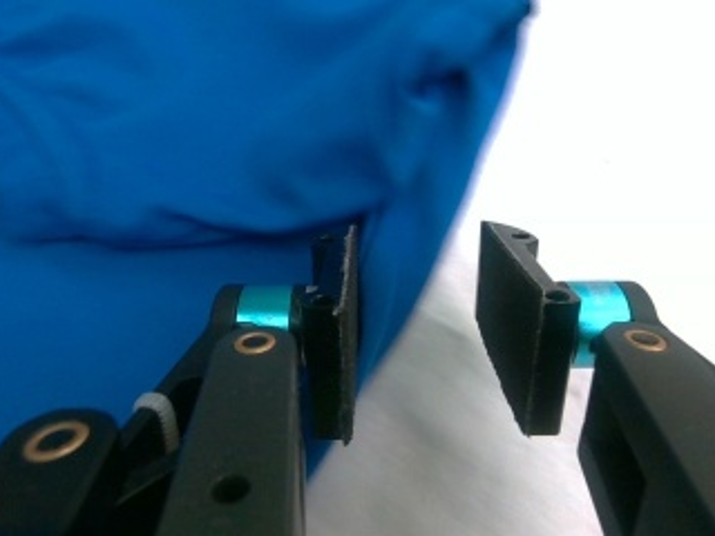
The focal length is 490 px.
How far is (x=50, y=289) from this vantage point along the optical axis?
13.1 cm

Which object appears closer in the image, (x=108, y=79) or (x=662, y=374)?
(x=662, y=374)

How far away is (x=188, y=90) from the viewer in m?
0.151

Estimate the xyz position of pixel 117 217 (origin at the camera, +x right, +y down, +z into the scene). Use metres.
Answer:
(-0.065, -0.014, 0.133)

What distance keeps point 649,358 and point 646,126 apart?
0.112 meters

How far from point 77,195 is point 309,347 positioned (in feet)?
0.310

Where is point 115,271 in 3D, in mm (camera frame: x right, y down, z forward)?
(-66, 1, 133)

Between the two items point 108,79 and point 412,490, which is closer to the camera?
point 412,490

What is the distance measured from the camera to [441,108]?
0.415 ft

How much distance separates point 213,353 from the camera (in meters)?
0.067

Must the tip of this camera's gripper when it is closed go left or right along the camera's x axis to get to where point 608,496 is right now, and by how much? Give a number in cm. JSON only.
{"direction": "right", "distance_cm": 2.3}

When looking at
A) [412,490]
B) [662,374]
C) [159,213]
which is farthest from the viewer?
[159,213]

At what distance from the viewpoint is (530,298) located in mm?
74

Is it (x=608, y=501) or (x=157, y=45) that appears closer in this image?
(x=608, y=501)

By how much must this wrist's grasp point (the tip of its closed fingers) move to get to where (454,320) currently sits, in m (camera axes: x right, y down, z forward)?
(0.014, 0.007, 0.015)

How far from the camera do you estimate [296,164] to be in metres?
0.132

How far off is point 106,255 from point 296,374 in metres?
0.096

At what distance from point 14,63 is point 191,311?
9.2 centimetres

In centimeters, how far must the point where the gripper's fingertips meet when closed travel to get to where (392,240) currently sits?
1.4

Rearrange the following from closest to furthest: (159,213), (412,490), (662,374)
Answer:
1. (662,374)
2. (412,490)
3. (159,213)

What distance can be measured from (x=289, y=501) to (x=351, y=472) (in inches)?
2.85

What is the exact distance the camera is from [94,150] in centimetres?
13.9

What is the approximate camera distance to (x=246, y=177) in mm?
135

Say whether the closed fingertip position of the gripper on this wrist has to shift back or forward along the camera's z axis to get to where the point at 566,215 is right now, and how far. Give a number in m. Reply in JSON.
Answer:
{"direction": "forward", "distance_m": 0.019}

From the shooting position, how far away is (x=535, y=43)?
0.159 m

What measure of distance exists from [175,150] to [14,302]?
0.193 ft

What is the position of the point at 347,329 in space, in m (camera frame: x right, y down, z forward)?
(-0.002, 0.010, 0.078)
